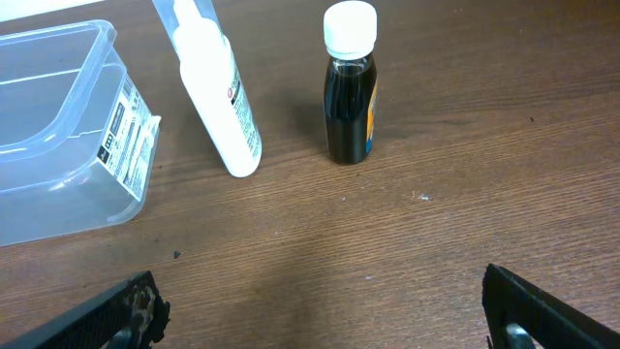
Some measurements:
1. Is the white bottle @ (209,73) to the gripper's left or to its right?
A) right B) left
B)
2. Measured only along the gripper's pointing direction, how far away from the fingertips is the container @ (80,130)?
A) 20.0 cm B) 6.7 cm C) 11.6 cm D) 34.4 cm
C)
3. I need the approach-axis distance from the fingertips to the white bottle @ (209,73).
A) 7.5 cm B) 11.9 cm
B)
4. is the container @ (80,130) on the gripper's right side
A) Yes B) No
B)
